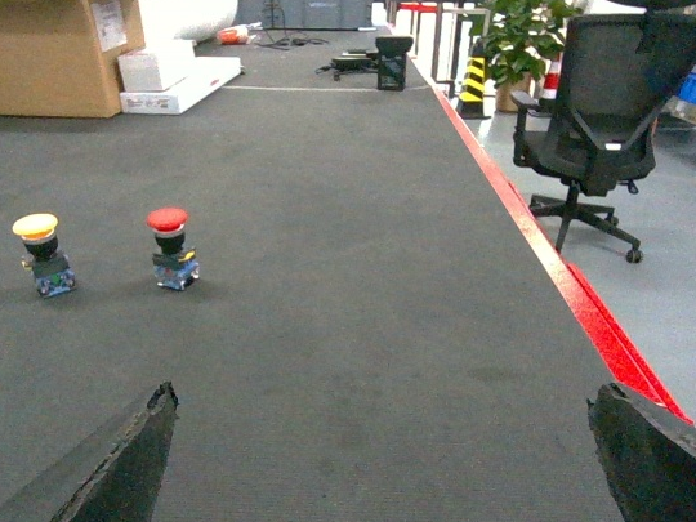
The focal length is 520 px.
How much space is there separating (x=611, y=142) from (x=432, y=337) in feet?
6.067

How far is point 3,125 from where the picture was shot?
1.076 meters

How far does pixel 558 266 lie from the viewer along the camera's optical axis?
0.602 m

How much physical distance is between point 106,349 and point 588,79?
1989 mm

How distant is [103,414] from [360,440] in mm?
191

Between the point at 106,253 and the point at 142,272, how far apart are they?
72mm

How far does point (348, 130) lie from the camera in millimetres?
1071

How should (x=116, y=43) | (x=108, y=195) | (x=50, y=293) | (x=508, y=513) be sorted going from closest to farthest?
1. (x=508, y=513)
2. (x=50, y=293)
3. (x=108, y=195)
4. (x=116, y=43)

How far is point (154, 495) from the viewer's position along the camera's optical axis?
0.089 metres

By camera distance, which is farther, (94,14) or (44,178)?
(94,14)

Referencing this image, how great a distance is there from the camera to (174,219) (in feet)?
1.619

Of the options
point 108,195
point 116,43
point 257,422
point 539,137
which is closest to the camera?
point 257,422

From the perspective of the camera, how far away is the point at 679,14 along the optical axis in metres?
1.762

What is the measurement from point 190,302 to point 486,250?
35.3cm

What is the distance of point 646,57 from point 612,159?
1.169 feet

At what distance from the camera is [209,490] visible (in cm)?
32.2

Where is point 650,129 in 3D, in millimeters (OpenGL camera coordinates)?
(1165, 507, -2043)

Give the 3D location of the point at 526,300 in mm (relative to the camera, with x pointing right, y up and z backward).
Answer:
(182, -41, -534)

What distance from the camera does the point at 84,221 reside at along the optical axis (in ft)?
2.221

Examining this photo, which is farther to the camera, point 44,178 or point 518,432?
point 44,178

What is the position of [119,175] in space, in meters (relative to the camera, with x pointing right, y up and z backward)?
(-0.372, 0.138, -0.834)

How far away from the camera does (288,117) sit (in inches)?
45.66

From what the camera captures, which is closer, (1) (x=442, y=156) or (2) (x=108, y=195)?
(2) (x=108, y=195)
